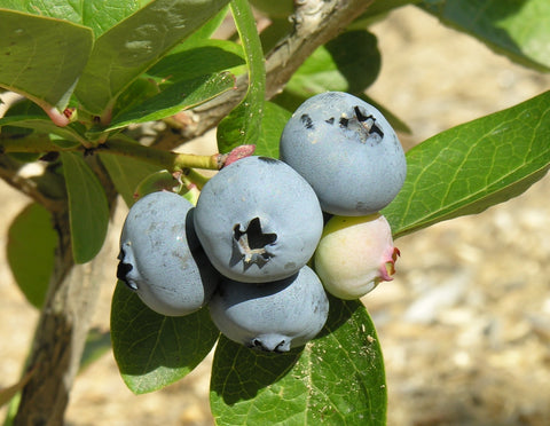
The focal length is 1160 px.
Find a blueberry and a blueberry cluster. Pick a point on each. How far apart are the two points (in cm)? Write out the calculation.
Blueberry: at (258, 220), depth ≈ 13.8 cm
Blueberry cluster: at (275, 229), depth ≈ 13.8 cm
Offset in the image plane ≈ 0.2 cm
Depth offset = 13.8 − 13.8 = 0.0 cm
Straight-line distance = √(offset in the image plane² + depth offset²) = √(0.2² + 0.0²) = 0.2 cm
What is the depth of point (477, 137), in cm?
17.7
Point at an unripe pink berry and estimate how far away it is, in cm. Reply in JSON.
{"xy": [355, 255], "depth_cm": 14.9}
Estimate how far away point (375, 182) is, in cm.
14.6
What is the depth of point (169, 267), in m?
0.145
